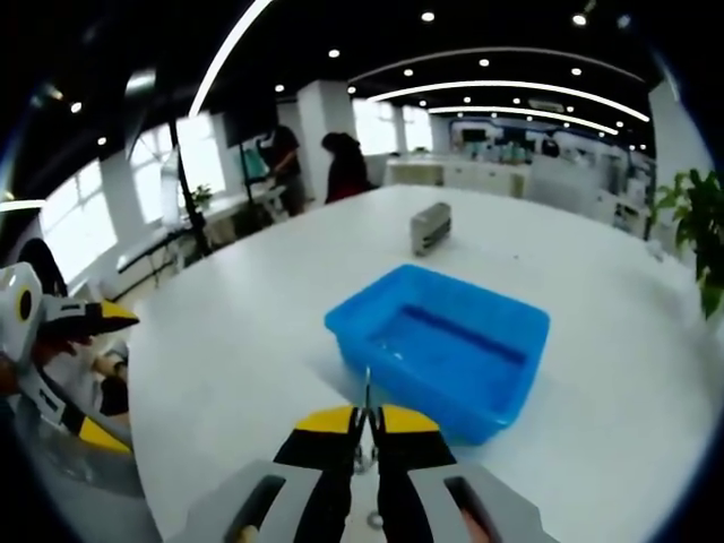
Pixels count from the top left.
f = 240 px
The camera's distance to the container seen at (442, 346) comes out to 22.2 cm.
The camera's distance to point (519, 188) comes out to 213.9 cm.
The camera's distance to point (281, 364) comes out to 22.9 cm.
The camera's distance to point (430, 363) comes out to 20.8 cm.
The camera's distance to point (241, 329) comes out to 28.5 cm.
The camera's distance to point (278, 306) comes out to 32.2 cm.
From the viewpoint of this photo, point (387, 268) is 37.4 cm away.
